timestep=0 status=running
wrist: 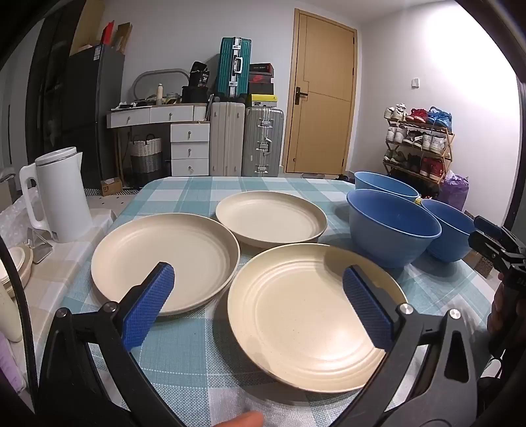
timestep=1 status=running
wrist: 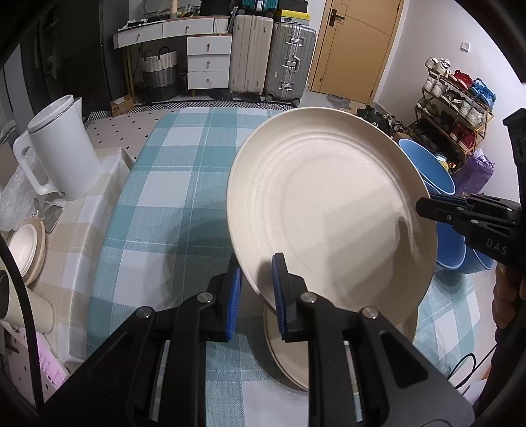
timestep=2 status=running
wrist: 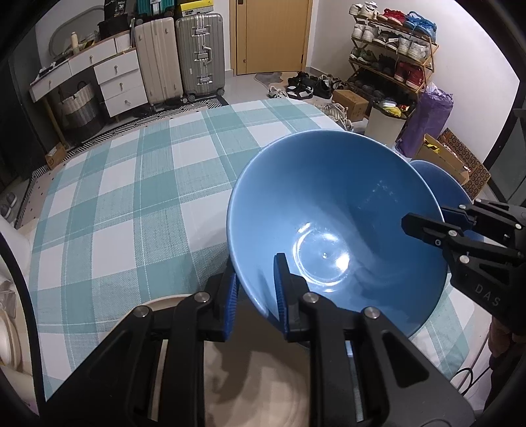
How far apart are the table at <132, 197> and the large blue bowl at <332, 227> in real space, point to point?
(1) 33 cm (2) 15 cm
(1)
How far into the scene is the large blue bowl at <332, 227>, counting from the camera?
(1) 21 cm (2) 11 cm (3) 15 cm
(1)
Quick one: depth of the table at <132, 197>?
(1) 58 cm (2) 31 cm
(2)
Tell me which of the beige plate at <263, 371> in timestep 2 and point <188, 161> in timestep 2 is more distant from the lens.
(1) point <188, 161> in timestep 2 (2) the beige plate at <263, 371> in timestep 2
(1)
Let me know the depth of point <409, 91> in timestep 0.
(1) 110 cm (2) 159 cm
(2)
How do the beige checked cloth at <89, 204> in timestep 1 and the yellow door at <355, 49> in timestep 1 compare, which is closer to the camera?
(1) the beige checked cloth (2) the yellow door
(1)
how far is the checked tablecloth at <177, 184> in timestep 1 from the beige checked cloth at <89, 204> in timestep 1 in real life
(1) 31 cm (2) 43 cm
(1)
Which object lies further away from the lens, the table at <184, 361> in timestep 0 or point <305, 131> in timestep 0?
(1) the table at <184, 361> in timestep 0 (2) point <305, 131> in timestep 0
(2)
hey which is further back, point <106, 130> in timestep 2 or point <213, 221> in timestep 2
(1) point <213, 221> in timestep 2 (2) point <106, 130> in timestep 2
(2)
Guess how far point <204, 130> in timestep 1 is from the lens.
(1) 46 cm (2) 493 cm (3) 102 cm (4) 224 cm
(1)
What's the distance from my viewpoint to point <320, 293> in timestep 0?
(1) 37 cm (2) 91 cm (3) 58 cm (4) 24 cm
(4)
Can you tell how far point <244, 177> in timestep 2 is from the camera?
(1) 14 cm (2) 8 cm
(1)
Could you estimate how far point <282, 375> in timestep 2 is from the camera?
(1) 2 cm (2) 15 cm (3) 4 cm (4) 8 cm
(2)
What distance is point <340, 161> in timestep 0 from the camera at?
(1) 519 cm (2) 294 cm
(2)
